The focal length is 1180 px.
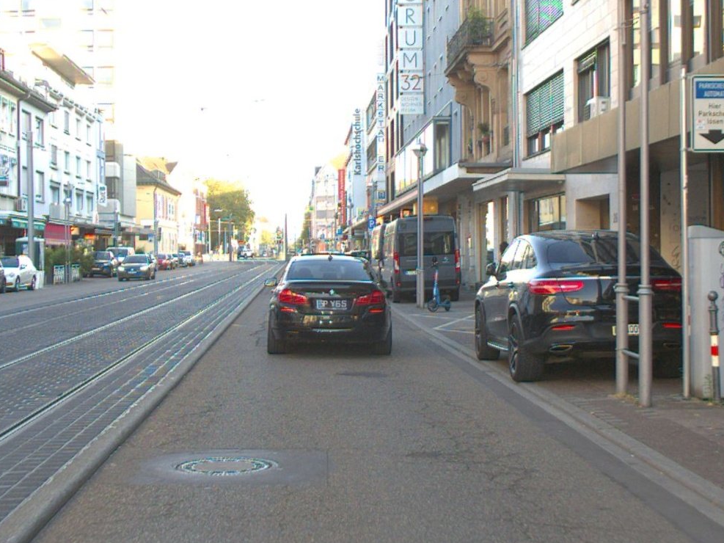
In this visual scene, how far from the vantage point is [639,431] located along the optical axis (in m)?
10.4

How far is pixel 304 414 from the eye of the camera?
11492 millimetres

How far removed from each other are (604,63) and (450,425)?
60.1 feet

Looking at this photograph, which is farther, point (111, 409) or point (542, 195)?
point (542, 195)

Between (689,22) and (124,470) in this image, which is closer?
(124,470)

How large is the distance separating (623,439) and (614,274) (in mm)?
3549

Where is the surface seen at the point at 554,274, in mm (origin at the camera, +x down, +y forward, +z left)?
(36, 13522, -2192)

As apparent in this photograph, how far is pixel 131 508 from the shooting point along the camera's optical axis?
722cm

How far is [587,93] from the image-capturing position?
29.3 m

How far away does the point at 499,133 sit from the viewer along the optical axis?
3986 cm

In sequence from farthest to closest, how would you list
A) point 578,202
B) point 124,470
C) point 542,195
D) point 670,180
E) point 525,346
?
point 542,195
point 578,202
point 670,180
point 525,346
point 124,470

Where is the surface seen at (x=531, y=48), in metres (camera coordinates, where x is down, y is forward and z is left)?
(-6.15, 34.31, -4.91)

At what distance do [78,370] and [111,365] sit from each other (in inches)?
27.7

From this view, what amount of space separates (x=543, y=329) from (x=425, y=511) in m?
6.43

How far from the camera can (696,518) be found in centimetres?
714

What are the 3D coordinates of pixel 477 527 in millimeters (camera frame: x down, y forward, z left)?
(1397, 6849, -663)

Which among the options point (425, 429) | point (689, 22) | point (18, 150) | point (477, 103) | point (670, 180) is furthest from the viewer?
point (18, 150)

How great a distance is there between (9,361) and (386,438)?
318 inches

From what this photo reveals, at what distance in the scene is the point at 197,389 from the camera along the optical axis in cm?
1374

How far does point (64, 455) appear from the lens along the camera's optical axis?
339 inches

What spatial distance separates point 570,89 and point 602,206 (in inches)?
115

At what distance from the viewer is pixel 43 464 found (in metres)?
8.27

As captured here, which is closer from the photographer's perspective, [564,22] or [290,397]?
[290,397]
